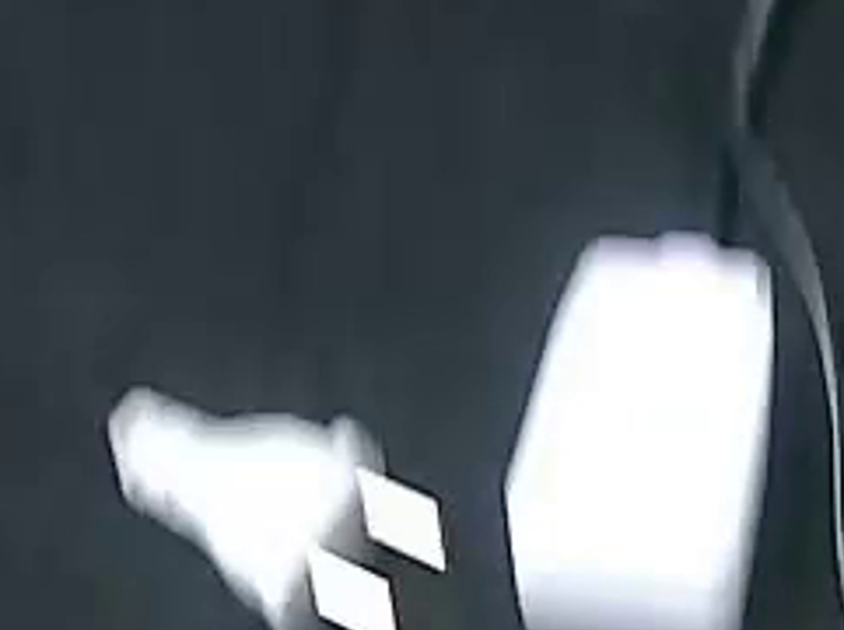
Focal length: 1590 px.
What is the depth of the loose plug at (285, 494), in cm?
22.3
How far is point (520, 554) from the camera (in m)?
0.205
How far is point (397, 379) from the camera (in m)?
0.235
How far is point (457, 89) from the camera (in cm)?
26.1
